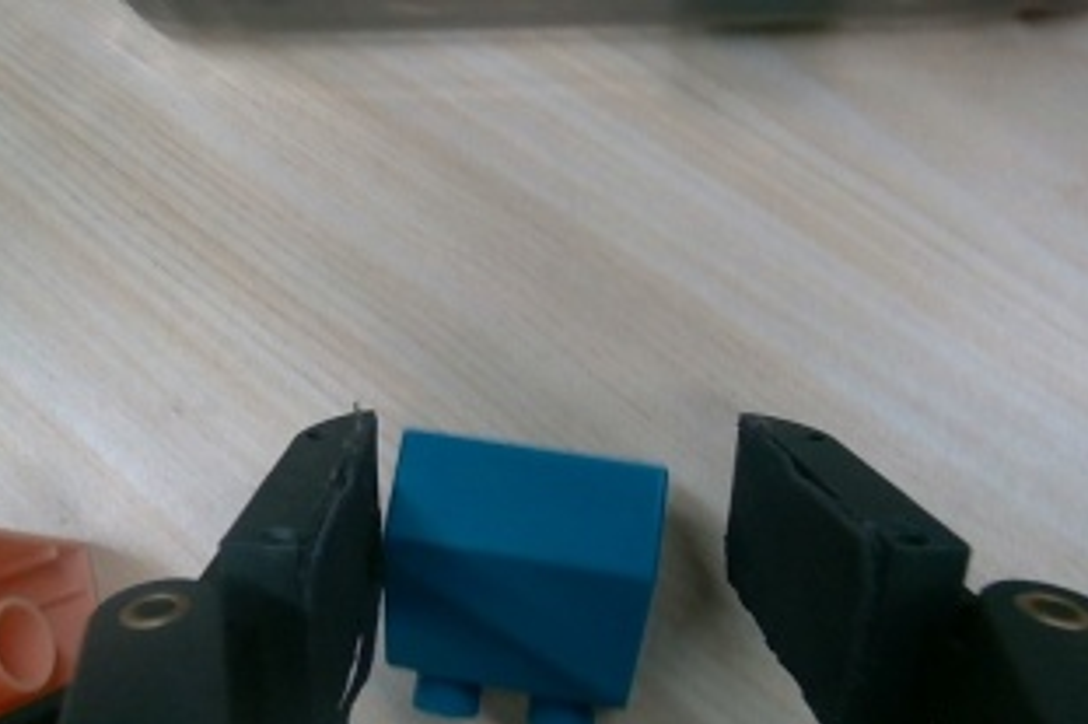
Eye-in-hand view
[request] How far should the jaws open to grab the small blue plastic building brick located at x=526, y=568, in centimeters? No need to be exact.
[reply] 3
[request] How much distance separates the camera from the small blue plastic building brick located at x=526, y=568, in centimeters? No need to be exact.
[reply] 8
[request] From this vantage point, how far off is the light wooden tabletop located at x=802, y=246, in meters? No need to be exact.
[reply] 0.13
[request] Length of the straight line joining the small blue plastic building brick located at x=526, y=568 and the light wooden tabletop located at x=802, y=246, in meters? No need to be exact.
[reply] 0.08
